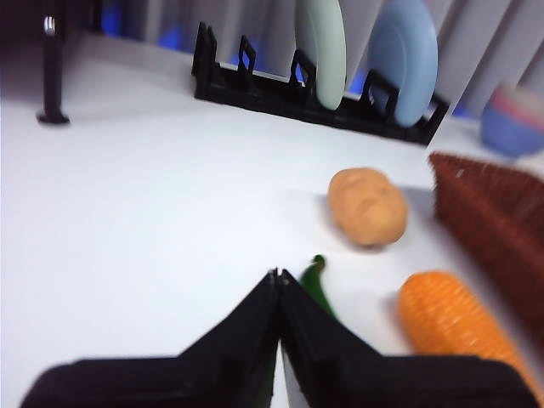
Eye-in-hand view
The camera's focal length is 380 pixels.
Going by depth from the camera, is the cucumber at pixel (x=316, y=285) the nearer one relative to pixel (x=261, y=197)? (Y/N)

Y

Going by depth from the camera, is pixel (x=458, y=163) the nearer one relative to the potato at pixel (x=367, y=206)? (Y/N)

N

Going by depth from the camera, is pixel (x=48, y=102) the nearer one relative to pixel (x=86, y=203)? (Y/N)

N

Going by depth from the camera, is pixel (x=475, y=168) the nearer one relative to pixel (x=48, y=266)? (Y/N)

N

